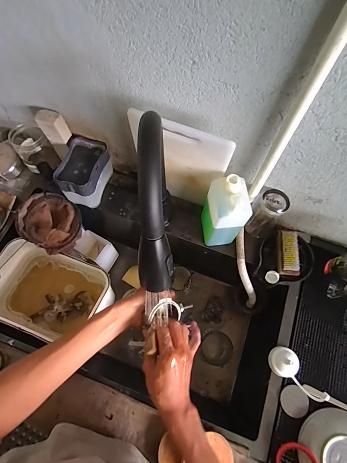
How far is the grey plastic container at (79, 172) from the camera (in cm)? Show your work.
Endpoints: (98, 141), (73, 203)
True span ≈ 16.7 cm
Apparent span = √((98 − 73)² + (203 − 141)²) = 67 px
Focal length ≈ 270 px
Distance = focal length × true span ÷ apparent span = 270 × 16.7 ÷ 67 = 67.3 cm
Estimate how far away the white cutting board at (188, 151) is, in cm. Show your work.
Endpoints: (126, 115), (234, 152)
True span ≈ 23.9 cm
Apparent span = √((234 − 126)² + (152 − 115)²) = 114 px
Distance = focal length × true span ÷ apparent span = 270 × 23.9 ÷ 114 = 56.6 cm
